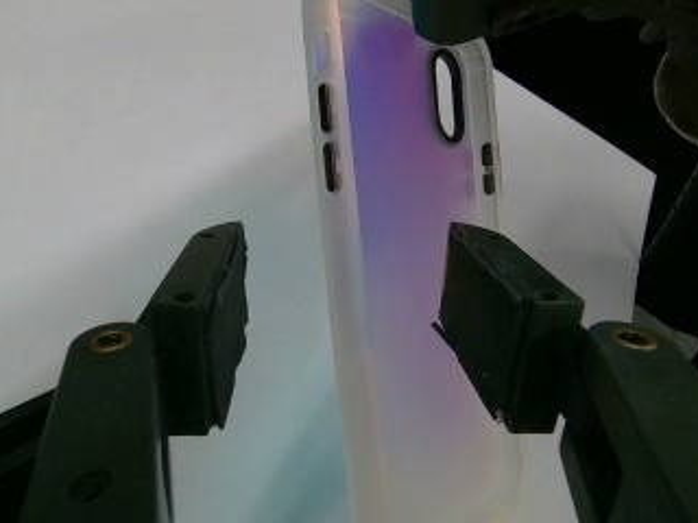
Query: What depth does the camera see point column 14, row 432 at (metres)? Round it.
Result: Around 0.06 metres.
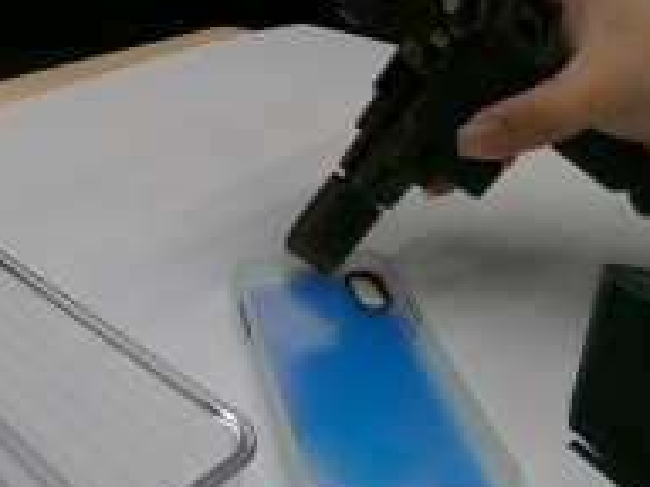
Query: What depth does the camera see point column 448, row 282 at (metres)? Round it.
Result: Around 0.37 metres.
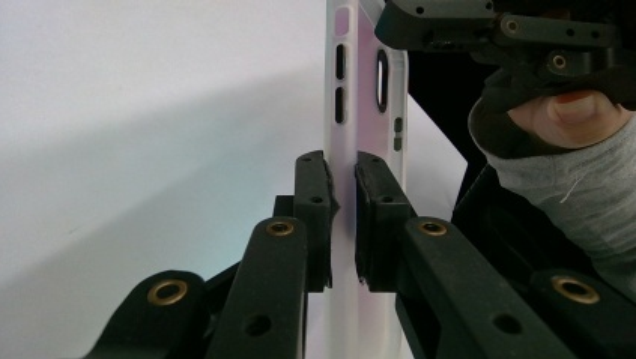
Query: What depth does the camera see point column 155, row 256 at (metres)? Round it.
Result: Around 0.16 metres.
